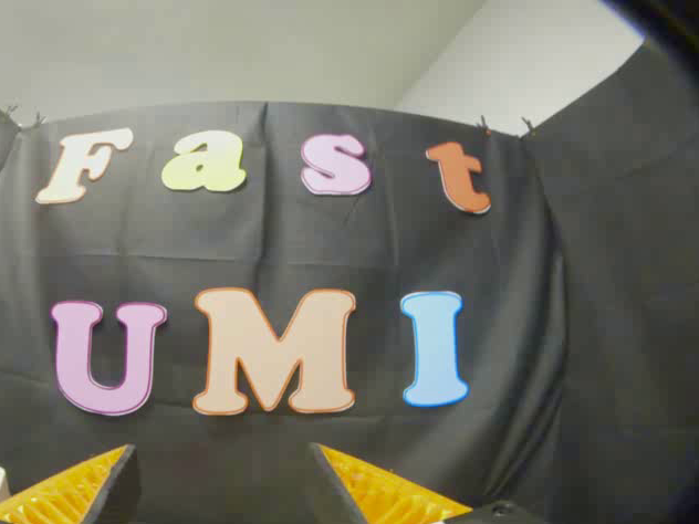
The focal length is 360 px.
(1) i need the depth for point <25, 96>
Use cm. Format: JSON
Solution: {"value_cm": 133.6}
(2) What depth does the camera see point <388, 323> at? Use cm. Format: JSON
Solution: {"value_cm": 85.2}
(3) Of point <509, 178> and point <390, 252>, which is a longer way from the camera? Format: JSON
Solution: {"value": "point <509, 178>"}
(4) Compared to point <134, 384>, how much farther from the lens is point <415, 77>? Use cm. Format: JSON
Solution: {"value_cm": 138.9}
(5) How far is point <134, 384> to point <390, 252>? Use cm. Format: JSON
Solution: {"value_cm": 72.2}
